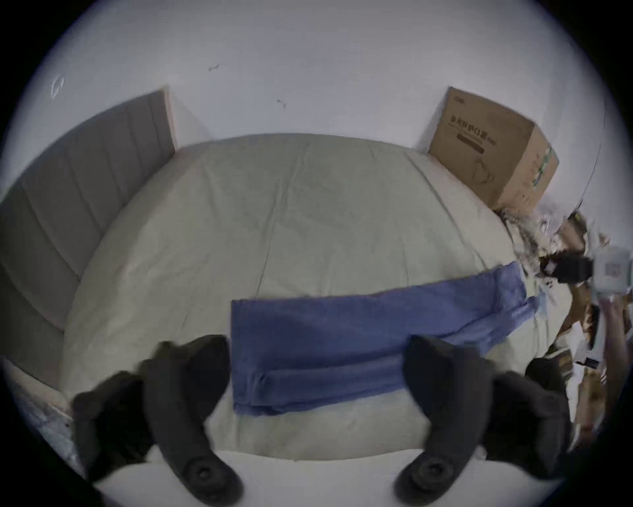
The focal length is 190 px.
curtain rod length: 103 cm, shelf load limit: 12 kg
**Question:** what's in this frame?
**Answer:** A fisheye view of two dark gripper jaws over a bed with a pale cover, with a folded blue cloth item on it and a cardboard box at the far right corner.

**Question:** Estimate the camera's range to the surface at [315, 341]. (Unit: cm) Roughly is fine.
**Answer:** 23 centimetres.

**Question:** What depth would a depth sensor at the camera report for the surface at [380, 298], in cm? Roughly is fine.
**Answer:** 28 centimetres.

**Question:** What's the depth of the point at [359, 347] in this frame, in cm? Roughly is fine.
**Answer:** 22 centimetres.

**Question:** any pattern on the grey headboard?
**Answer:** It has stitched lines dividing it into padded channels.

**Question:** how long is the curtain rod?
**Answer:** 103 cm

**Question:** How far back from the lens is the surface at [452, 320], in cm? Roughly is fine.
**Answer:** 25 centimetres.

